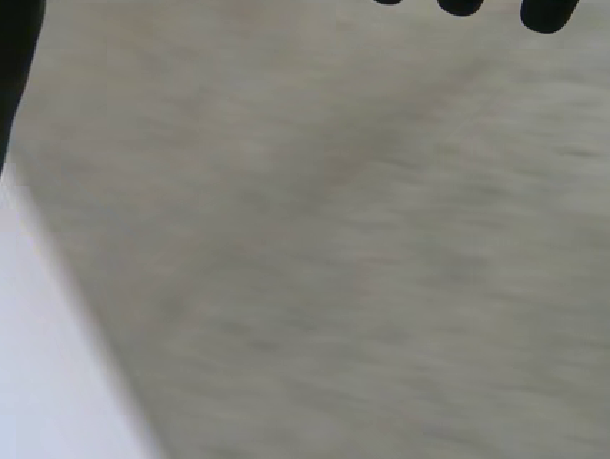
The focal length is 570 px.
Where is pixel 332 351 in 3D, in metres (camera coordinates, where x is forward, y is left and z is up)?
(0.616, -0.029, -0.131)

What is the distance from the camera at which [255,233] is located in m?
0.674

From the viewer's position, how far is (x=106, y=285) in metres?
0.700

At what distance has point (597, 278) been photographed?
1.892ft

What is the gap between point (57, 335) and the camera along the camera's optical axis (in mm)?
612

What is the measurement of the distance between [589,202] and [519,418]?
234mm

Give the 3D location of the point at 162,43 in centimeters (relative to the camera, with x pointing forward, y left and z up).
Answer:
(78.6, 20.4, 26.6)

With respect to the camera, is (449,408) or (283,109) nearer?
(449,408)

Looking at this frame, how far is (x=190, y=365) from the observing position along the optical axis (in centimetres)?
64.7

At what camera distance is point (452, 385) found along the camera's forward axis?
0.580 meters

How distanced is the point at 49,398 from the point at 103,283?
8.08 inches

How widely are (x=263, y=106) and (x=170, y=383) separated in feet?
1.171

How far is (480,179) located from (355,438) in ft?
1.012

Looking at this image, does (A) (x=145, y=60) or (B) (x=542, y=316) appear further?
(A) (x=145, y=60)

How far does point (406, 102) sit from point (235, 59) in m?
0.241

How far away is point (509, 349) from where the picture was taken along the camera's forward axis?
57.7cm

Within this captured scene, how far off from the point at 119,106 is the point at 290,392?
1.486 ft

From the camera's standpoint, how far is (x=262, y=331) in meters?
0.640

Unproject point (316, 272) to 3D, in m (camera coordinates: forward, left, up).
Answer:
(0.644, -0.012, -0.048)

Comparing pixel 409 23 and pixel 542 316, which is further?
pixel 409 23

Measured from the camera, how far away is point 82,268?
0.714 meters
